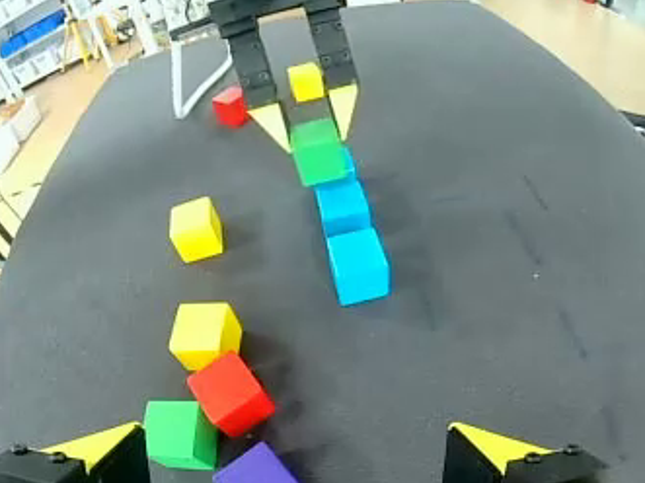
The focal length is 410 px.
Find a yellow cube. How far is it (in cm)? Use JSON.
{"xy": [195, 232], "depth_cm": 27.2}
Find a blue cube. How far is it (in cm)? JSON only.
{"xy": [357, 252], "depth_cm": 23.2}
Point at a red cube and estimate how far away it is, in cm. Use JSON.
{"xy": [234, 402], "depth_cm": 19.0}
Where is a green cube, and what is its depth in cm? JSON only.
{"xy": [178, 431], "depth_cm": 18.4}
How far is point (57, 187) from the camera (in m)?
0.406
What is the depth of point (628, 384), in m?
0.181
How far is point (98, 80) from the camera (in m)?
2.818
